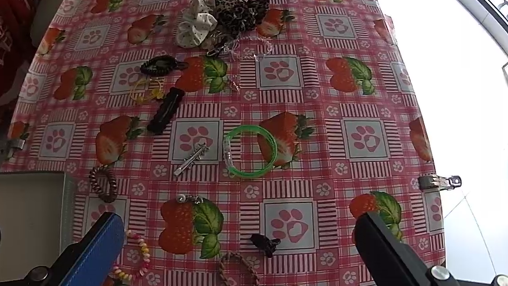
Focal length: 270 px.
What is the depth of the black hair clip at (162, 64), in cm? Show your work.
True size ≈ 6.5 cm
Edge pixels: (141, 72), (178, 60)
Size in the image = √((178 − 141)² + (72 − 60)²) = 39 px
Depth = focal length × true size / size in the image = 270 × 6.5 / 39 = 45.0 cm
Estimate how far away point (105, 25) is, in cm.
51.7
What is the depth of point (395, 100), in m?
0.411
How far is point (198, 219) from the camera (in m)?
0.343
